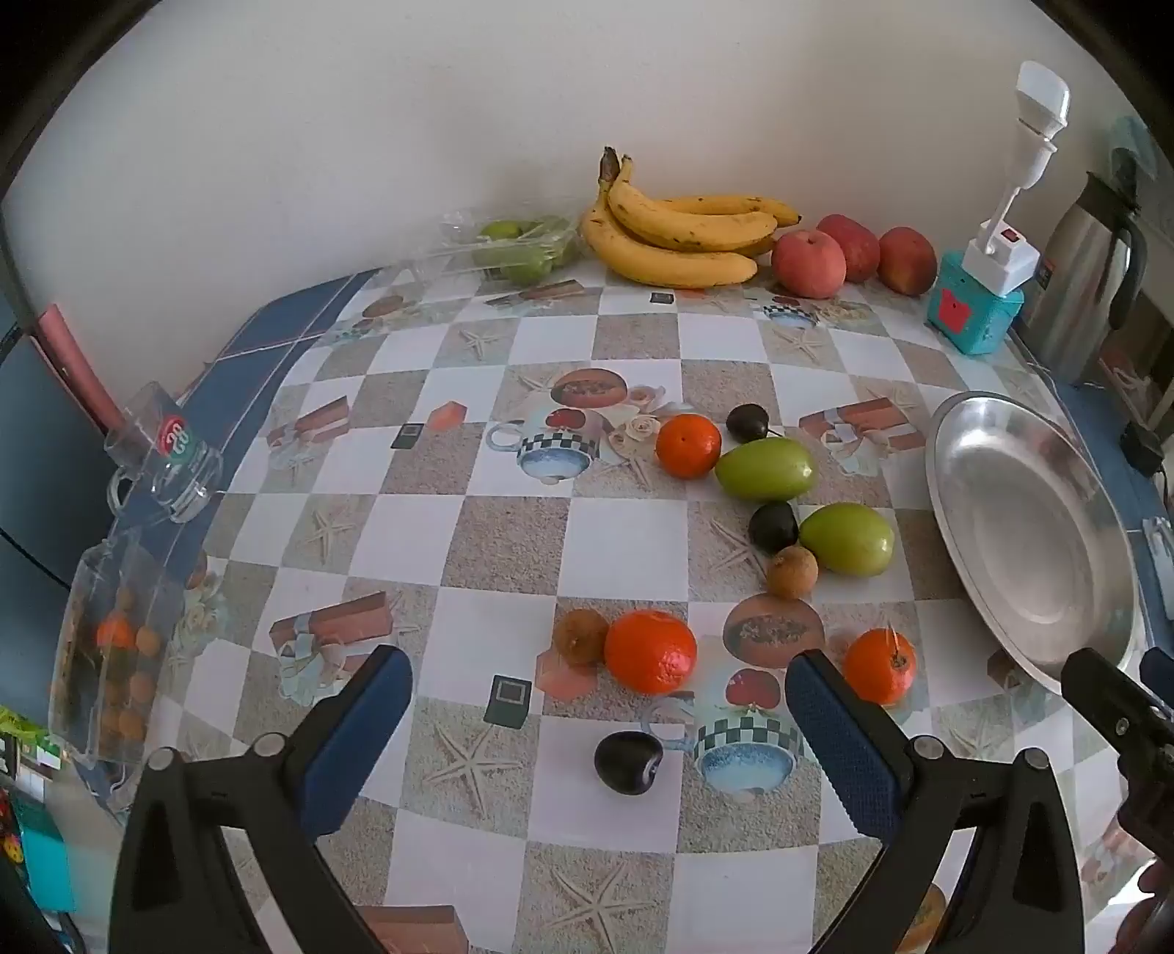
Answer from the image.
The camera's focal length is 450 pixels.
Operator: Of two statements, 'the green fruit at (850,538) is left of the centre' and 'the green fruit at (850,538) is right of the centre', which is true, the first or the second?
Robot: the second
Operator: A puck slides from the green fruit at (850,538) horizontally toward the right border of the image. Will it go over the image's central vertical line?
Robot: no
